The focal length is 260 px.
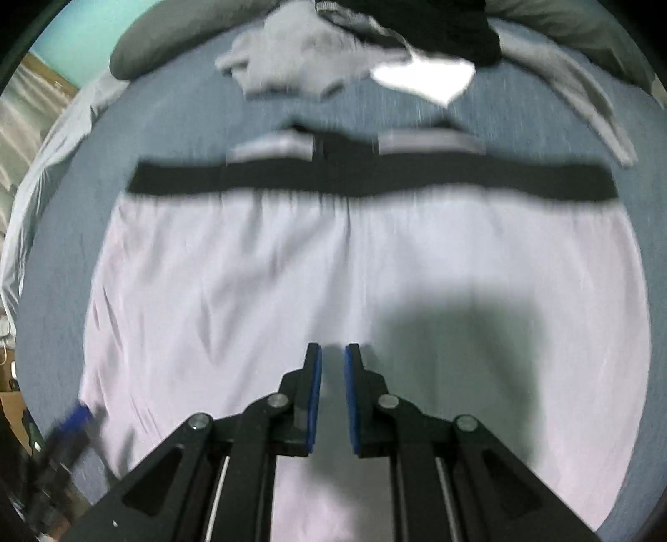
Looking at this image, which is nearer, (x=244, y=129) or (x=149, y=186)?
(x=149, y=186)

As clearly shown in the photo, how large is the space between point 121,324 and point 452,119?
1.034ft

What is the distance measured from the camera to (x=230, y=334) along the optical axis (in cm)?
13.0

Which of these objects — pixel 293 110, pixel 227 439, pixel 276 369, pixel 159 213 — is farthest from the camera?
pixel 293 110

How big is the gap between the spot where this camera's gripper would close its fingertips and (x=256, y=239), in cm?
7.8

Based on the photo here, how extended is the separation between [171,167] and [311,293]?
16.4cm

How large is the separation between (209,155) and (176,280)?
5.51 inches

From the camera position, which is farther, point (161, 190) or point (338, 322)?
point (161, 190)

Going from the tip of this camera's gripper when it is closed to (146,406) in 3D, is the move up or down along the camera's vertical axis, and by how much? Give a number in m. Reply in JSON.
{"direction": "down", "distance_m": 0.046}

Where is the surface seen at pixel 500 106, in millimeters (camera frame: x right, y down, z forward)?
(159, -176, 161)

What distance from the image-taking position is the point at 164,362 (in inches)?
5.31

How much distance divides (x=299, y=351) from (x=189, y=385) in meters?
0.075

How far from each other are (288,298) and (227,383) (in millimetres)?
58

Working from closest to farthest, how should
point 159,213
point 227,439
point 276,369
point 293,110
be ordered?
point 227,439
point 276,369
point 159,213
point 293,110

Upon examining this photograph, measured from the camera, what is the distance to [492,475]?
4.7cm

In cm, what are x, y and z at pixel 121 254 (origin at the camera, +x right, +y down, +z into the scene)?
(-17.6, -2.9, 15.6)

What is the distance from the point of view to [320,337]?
0.406 feet

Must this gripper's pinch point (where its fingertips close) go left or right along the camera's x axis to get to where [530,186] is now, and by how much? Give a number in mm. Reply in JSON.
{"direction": "right", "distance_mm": 113}

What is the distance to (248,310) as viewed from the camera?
0.430 ft

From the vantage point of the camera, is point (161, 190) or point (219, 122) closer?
point (161, 190)

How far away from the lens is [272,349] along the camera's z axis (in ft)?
0.410

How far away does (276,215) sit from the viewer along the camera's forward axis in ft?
0.448

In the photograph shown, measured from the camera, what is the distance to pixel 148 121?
27.7 cm

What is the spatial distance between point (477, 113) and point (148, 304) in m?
0.308

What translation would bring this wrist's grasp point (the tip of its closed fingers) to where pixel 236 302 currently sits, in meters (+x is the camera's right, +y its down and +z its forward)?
(-0.055, -0.029, 0.003)

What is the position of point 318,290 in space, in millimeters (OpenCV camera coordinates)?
(-8, 0, 127)

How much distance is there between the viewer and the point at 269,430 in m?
0.062
